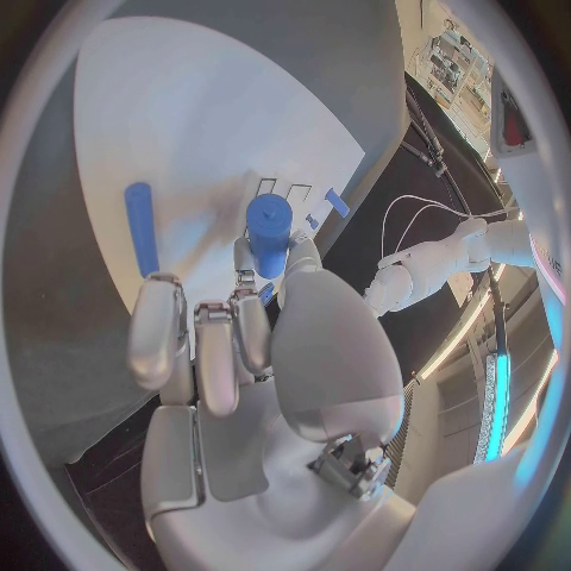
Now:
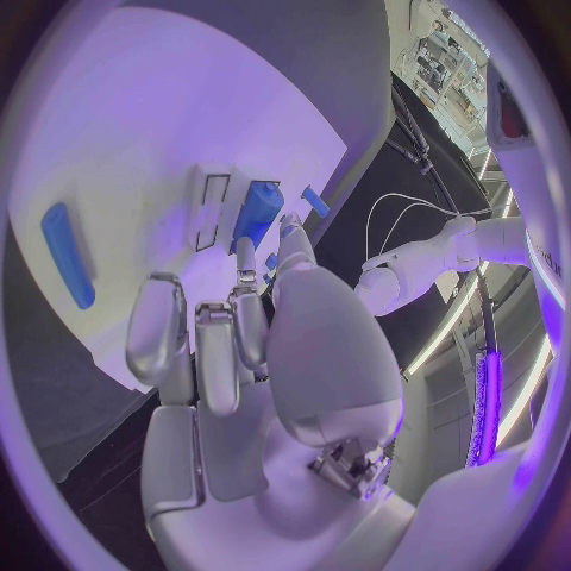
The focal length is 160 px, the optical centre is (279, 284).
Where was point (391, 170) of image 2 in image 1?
[407, 172]
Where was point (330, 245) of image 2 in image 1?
[348, 243]
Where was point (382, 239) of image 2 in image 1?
[397, 238]
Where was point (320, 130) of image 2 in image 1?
[343, 140]
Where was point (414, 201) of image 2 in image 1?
[428, 203]
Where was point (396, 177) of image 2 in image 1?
[412, 179]
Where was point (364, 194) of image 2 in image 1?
[380, 195]
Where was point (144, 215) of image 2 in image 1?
[209, 204]
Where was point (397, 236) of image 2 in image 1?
[412, 236]
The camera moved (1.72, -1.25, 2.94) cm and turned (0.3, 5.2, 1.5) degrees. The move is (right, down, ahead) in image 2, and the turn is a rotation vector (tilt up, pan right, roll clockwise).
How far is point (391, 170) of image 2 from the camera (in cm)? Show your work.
Same point in image 1: (407, 172)
Lens distortion: too large to triangulate
Depth by eye ≈ 51.0 cm
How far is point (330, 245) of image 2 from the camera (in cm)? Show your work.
Same point in image 1: (348, 243)
Lens distortion: too large to triangulate
Depth by eye ≈ 73.6 cm
